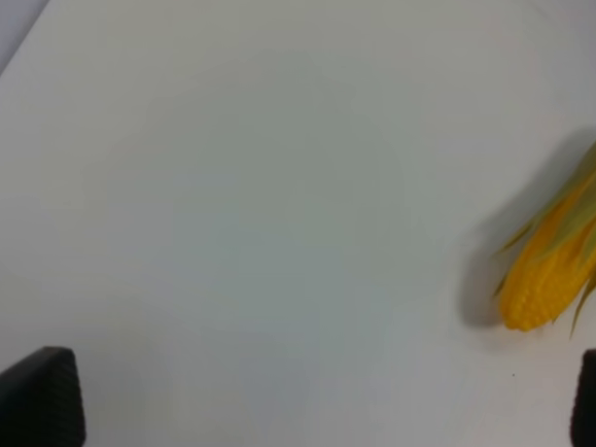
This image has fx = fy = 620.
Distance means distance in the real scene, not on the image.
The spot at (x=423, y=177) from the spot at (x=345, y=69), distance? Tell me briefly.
Roughly 107mm in a straight line.
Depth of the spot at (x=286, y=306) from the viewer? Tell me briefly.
The camera is 397mm from the spot at (x=286, y=306).
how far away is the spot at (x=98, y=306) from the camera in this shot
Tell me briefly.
I'd say 391mm.
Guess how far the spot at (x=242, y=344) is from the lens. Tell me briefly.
Around 383mm.
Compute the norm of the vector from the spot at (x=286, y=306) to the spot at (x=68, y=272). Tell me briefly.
140mm or so.
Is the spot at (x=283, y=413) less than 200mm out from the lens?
no
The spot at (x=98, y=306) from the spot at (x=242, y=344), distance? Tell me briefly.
The distance is about 93mm.
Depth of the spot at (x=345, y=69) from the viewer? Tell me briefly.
482mm, roughly.
